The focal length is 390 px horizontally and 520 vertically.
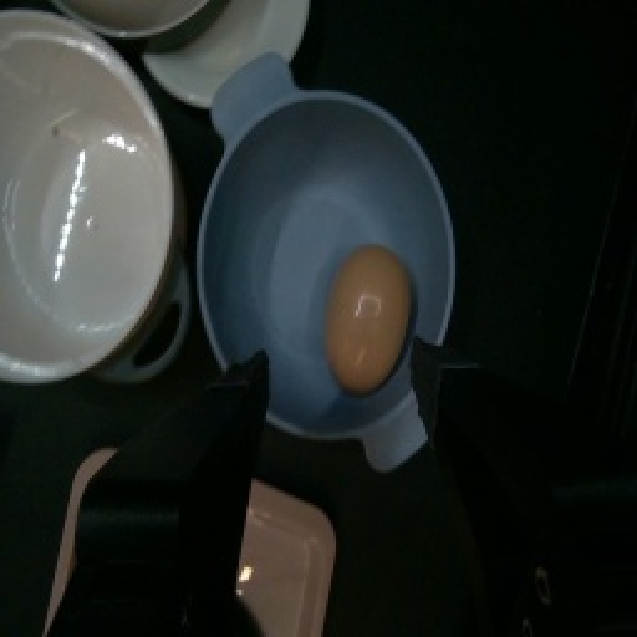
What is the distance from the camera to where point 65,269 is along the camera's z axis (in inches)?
8.69

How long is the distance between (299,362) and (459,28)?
183 millimetres

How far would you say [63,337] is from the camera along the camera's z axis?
212mm

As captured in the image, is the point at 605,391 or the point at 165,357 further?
the point at 605,391

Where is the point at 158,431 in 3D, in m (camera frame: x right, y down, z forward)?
(-0.038, 0.020, 0.091)

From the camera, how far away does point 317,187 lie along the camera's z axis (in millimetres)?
224

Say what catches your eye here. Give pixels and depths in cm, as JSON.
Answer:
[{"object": "egg", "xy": [369, 317], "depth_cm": 19.8}]

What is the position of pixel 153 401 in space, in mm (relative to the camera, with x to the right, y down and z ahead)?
(-98, 37, 230)

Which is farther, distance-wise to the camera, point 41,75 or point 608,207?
point 608,207

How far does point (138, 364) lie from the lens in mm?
183

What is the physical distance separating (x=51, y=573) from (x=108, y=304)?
12.4 centimetres

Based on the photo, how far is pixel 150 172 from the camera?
221 millimetres

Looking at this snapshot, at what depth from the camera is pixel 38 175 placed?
0.706ft

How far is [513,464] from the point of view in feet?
0.27

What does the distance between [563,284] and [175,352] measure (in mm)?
234

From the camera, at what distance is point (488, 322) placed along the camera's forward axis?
244mm

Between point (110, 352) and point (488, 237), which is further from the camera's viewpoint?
point (488, 237)

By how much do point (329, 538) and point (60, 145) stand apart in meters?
0.23
